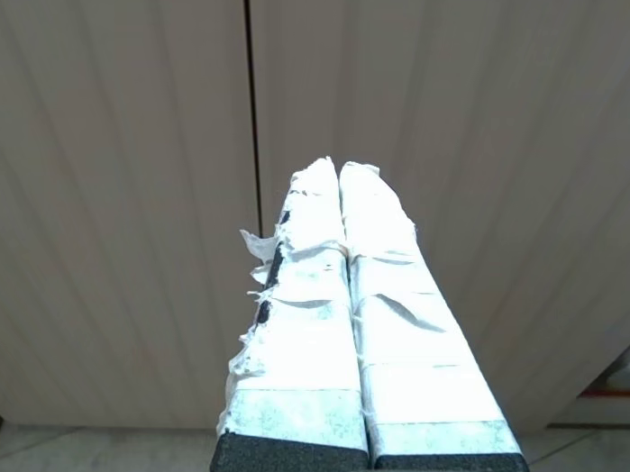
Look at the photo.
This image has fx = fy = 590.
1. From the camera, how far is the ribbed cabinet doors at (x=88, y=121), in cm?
about 39.2 cm
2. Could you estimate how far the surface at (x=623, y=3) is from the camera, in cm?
about 32.6 cm
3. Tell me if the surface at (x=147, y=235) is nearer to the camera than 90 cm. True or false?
true
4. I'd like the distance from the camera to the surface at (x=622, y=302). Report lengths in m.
about 0.602 m
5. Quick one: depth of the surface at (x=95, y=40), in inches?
about 13.4 in
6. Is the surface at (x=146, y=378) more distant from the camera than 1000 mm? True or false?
false
